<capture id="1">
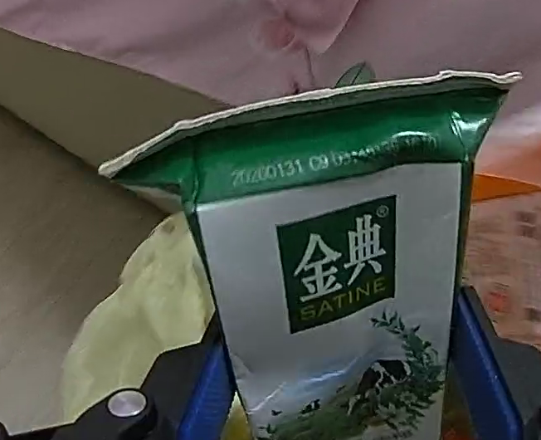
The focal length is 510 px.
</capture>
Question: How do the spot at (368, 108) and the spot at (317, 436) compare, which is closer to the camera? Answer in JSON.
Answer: {"estimate": "spot at (368, 108)"}

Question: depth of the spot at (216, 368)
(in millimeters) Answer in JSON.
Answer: {"estimate_mm": 100}

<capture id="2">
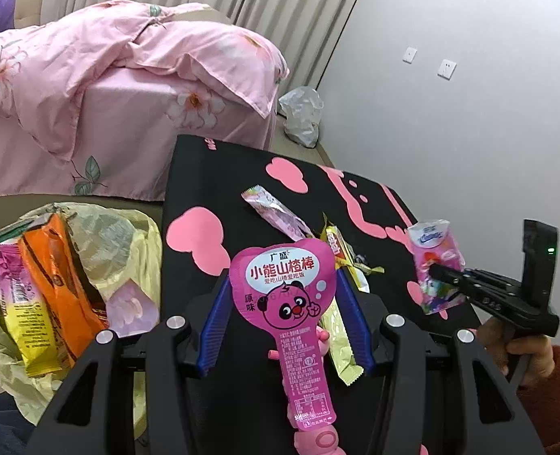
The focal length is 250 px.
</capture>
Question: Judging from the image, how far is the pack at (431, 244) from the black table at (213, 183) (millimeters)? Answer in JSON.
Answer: {"estimate_mm": 282}

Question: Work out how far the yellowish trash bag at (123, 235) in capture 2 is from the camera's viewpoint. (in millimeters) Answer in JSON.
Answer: {"estimate_mm": 224}

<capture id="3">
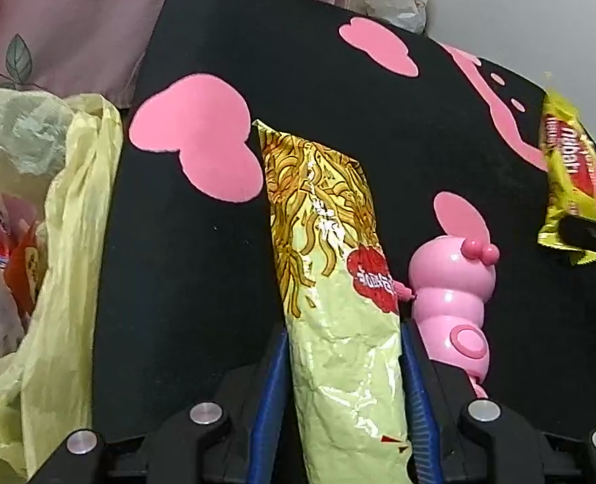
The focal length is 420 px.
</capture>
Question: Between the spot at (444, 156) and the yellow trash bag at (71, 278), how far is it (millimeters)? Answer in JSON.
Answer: {"estimate_mm": 228}

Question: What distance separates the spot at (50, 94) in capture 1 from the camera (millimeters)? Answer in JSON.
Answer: {"estimate_mm": 726}

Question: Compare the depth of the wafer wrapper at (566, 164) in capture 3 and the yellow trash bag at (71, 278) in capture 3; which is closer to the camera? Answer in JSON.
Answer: {"estimate": "yellow trash bag"}

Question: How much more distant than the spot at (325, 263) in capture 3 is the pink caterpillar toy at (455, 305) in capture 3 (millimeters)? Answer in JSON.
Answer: {"estimate_mm": 30}

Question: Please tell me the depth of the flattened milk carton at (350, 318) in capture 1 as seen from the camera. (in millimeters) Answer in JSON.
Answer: {"estimate_mm": 102}

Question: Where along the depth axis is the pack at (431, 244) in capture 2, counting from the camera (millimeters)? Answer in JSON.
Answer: {"estimate_mm": 256}

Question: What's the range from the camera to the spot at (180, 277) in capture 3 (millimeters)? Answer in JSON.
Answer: {"estimate_mm": 144}

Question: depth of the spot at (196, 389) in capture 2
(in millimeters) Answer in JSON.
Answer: {"estimate_mm": 143}

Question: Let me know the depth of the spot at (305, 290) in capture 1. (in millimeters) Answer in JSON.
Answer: {"estimate_mm": 99}

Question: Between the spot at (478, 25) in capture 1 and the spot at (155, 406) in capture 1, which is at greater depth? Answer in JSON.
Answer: {"estimate": "spot at (478, 25) in capture 1"}

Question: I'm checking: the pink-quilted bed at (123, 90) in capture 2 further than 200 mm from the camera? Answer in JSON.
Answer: {"estimate": true}

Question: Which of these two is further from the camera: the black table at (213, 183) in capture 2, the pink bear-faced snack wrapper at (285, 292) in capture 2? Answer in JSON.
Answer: {"estimate": "black table"}

